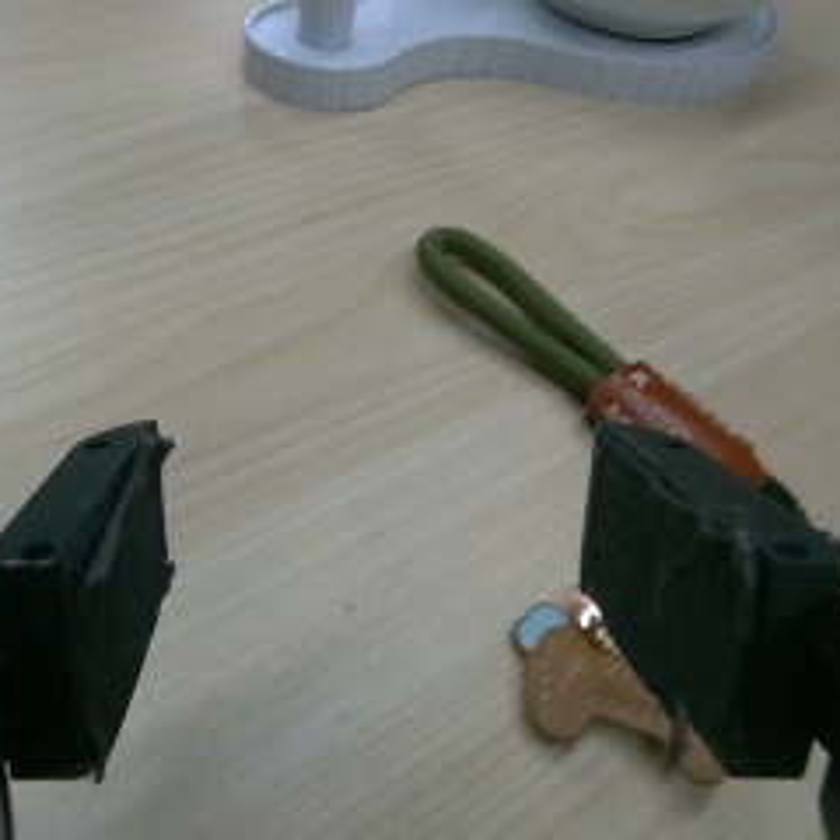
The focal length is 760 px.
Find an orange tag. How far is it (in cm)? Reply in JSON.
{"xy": [631, 397], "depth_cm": 17.8}
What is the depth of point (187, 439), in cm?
17.1
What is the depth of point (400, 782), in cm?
12.9
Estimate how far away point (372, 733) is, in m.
0.134
